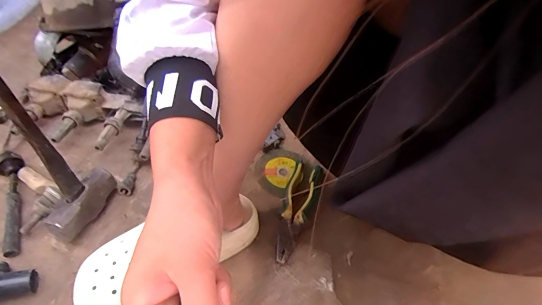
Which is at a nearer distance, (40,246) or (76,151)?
(40,246)

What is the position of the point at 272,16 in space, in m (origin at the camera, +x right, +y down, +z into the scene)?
(0.001, -0.106, 0.261)

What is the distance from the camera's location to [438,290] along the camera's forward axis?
1.602ft

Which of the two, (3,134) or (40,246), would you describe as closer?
(40,246)

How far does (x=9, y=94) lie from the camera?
35.1 cm

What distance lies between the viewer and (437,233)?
0.278 m

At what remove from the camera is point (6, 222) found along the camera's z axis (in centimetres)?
41.9

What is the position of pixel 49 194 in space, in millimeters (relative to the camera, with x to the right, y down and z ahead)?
(-314, 60, 440)

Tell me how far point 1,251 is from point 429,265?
590 mm

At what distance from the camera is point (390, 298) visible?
0.465 meters

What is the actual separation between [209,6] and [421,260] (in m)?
0.438

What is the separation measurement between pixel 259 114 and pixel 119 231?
11.67 inches

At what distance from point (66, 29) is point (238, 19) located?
0.438 meters

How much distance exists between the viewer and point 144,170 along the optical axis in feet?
1.754

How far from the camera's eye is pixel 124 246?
1.293 feet

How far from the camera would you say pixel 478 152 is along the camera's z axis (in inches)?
8.99

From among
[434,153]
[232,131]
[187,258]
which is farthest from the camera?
[232,131]

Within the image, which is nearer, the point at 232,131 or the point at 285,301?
the point at 232,131

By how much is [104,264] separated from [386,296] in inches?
14.28

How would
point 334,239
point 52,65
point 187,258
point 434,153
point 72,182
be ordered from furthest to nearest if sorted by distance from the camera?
point 52,65, point 334,239, point 72,182, point 434,153, point 187,258

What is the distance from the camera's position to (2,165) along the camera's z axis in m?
0.458

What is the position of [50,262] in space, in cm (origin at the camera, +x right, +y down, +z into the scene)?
(-29.3, 14.6, 41.5)

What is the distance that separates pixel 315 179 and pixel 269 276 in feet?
0.610
